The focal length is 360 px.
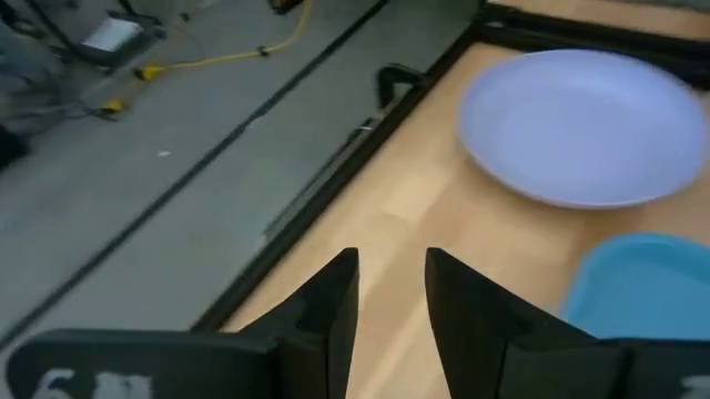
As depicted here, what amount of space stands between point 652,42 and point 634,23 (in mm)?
67

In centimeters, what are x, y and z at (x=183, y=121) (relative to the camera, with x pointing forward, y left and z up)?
(219.7, 107.4, 50.2)

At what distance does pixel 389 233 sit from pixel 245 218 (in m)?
1.379

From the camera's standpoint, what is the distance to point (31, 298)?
62.33 inches

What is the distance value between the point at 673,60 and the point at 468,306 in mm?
585

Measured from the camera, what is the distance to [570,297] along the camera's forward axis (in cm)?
30.5

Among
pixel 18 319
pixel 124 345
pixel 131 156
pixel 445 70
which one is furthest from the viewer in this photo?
pixel 131 156

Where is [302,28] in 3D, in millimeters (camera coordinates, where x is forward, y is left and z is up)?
(2629, 411, 1286)

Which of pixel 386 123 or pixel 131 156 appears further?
pixel 131 156

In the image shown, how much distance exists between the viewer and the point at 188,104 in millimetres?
2299

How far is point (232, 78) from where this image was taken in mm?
2404

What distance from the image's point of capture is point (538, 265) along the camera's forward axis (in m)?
0.344

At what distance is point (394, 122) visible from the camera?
1.582 feet

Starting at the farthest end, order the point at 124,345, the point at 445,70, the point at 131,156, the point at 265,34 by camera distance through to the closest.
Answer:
the point at 265,34, the point at 131,156, the point at 445,70, the point at 124,345

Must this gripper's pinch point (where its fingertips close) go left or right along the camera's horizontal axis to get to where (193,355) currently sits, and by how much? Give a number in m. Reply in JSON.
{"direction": "left", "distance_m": 0.026}

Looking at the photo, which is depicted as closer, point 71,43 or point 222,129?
point 222,129

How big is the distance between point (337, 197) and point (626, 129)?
34.7 cm

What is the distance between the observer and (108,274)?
5.214ft

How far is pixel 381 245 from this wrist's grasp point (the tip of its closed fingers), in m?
0.277

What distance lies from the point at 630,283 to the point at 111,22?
393.8 centimetres

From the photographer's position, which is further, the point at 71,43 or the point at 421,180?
the point at 71,43

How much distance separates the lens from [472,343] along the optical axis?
0.069 m

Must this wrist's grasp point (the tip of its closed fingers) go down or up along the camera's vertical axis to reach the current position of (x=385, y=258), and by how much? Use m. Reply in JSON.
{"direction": "down", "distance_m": 0.039}

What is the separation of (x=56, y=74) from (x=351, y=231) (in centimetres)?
338.9

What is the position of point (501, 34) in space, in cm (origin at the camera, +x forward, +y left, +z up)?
(54.9, -22.1, 25.9)

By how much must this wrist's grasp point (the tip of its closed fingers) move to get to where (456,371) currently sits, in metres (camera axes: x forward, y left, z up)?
(-0.031, -0.012, -0.018)

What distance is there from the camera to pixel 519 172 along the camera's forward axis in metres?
0.400
